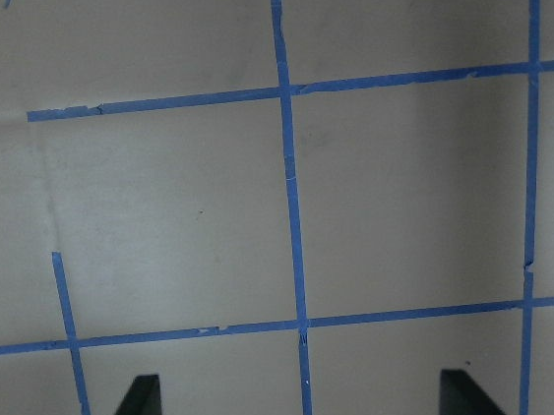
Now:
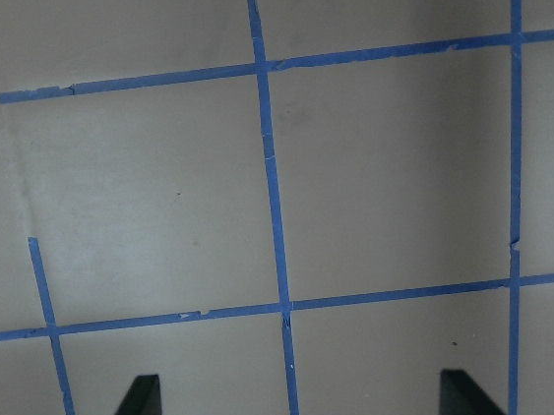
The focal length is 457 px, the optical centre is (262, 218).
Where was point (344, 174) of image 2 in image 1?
[363, 196]
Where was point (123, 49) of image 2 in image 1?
[151, 71]
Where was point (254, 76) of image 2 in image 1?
[277, 99]
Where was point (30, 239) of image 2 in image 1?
[54, 254]
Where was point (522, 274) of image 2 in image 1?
[535, 296]
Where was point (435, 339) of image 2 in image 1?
[448, 358]
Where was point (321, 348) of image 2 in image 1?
[336, 365]
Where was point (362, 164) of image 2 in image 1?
[381, 186]
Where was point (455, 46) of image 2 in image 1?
[474, 74]
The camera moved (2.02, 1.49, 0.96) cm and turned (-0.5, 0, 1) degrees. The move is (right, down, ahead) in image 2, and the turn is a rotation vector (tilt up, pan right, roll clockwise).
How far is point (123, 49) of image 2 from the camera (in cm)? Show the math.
Match in image 1: (151, 71)
Lens distortion: small
With the camera's turn undone = (151, 71) rotated by (0.5, 0, -1) degrees = (148, 69)
Shift in x = 148 - 123 = 25 px
Pixels from centre = 148 - 262 = -114 px
Depth = (focal length * move right - pixels from centre * move ahead) / shift = (457 * 2.02 - (-114) * 0.96) / 25 = (923.14 - (-109.44)) / 25 = 1032.58 / 25 = 41.3 cm
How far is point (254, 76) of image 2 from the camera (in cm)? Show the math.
Match in image 1: (277, 99)
Lens distortion: small
With the camera's turn undone = (277, 99) rotated by (0.5, 0, -1) degrees = (275, 94)
Shift in x = 275 - 254 = 21 px
Pixels from centre = 275 - 262 = 13 px
Depth = (focal length * move right - pixels from centre * move ahead) / shift = (457 * 2.02 - 13 * 0.96) / 21 = (923.14 - 12.48) / 21 = 910.66 / 21 = 43.4 cm
